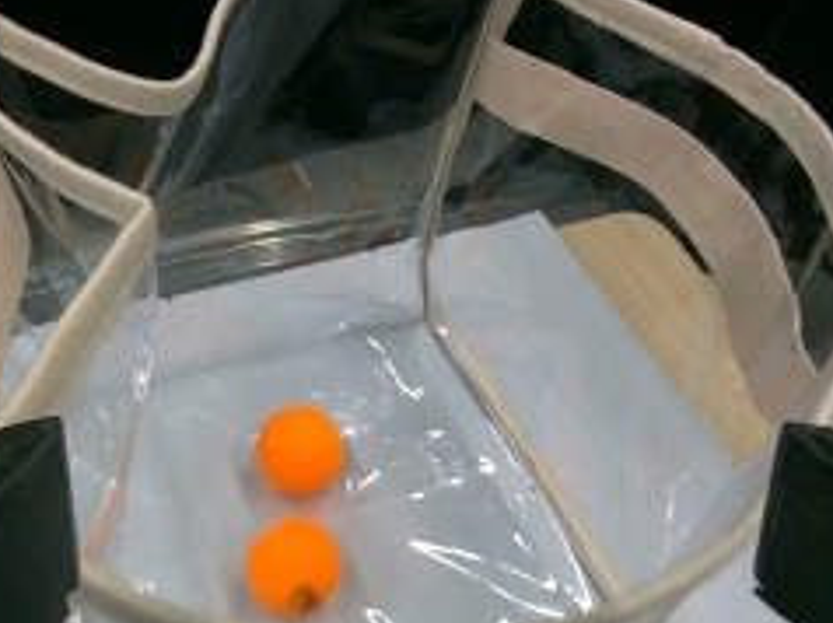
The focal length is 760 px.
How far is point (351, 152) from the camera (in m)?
0.333
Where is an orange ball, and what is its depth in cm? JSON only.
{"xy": [295, 558], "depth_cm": 30.7}
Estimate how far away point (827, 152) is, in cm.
21.1
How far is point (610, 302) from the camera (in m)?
0.454
